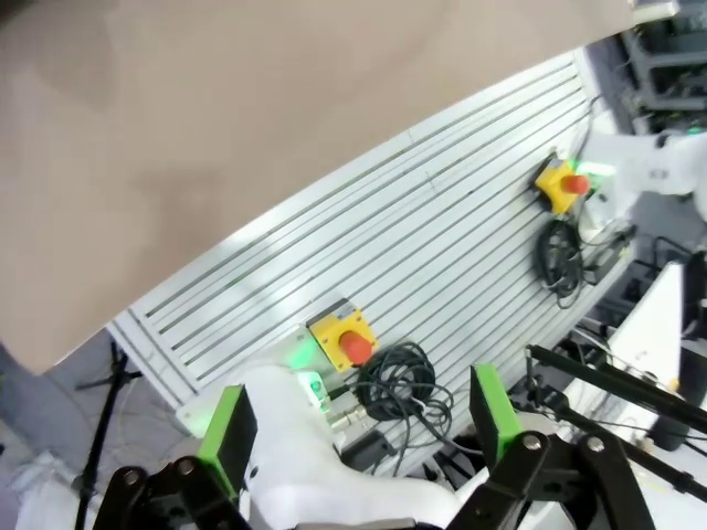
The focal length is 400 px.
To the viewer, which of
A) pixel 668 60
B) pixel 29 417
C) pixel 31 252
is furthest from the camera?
pixel 668 60

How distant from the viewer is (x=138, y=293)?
366 millimetres

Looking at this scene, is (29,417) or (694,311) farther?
(694,311)

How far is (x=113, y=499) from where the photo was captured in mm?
87

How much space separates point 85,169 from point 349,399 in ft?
1.59

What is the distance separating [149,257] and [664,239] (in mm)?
3175

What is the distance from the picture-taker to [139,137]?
0.33 metres

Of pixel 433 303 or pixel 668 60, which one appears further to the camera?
pixel 668 60

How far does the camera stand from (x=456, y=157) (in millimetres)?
636

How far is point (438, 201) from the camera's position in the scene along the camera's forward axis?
0.64m

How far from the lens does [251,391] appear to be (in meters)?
0.52

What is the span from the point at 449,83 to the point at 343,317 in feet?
1.14

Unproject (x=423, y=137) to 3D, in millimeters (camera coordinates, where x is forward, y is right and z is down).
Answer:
(603, 105, -212)

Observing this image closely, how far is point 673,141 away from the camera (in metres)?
0.55

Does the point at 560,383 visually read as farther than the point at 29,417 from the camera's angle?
No

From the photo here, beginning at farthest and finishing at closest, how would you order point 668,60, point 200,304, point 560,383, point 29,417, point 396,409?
point 668,60 > point 29,417 > point 560,383 > point 396,409 > point 200,304

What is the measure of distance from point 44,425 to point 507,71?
1.76m

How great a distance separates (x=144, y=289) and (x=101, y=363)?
109.4 cm

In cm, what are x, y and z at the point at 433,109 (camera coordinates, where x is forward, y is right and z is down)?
(45.0, 9.2, -19.5)

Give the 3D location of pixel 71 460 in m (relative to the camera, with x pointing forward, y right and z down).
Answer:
(1.176, -1.136, 0.751)

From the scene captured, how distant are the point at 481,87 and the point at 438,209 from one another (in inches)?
8.87

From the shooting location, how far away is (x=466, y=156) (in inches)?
25.30

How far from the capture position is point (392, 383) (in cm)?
65.3
